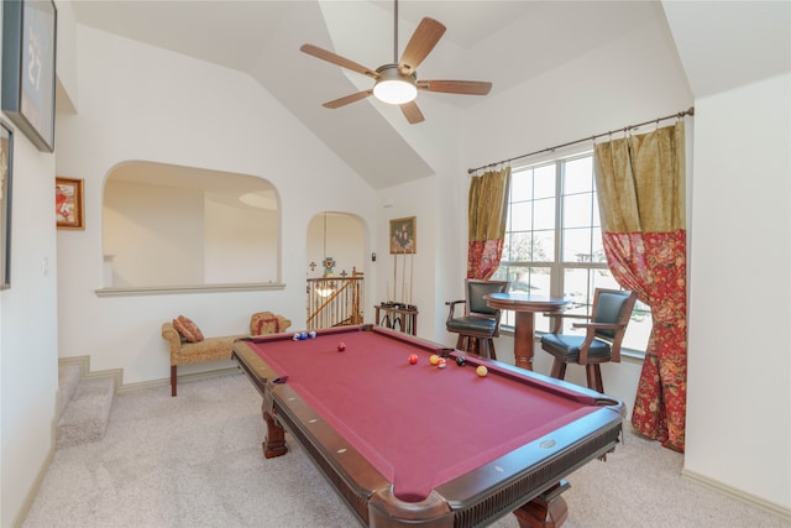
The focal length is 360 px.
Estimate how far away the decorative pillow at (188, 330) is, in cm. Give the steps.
Edges: (178, 315), (196, 343)
Real size ≈ 33.2 cm
Size in the image = √((196 - 178)² + (343 - 315)²) = 33 px
Distance = focal length · real size / size in the image = 360 · 33.2 / 33 = 362.2 cm
